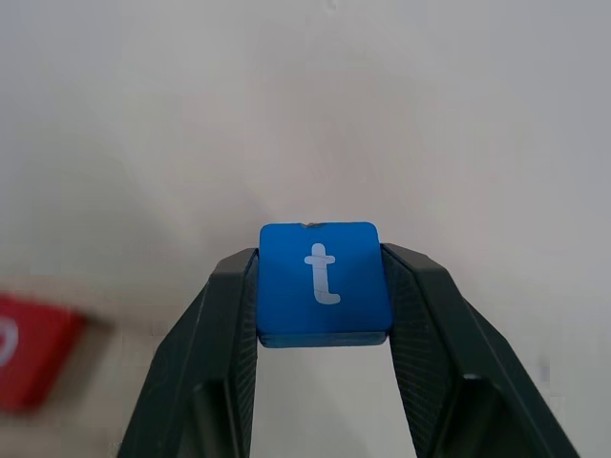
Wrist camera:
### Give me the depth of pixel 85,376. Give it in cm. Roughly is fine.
13 centimeters

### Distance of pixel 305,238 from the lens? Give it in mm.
104 millimeters

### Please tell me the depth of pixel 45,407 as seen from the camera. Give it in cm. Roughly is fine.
12 centimeters

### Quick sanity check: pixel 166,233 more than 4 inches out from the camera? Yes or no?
yes

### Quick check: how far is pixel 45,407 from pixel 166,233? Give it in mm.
72 millimeters

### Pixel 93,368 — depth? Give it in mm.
126 millimeters

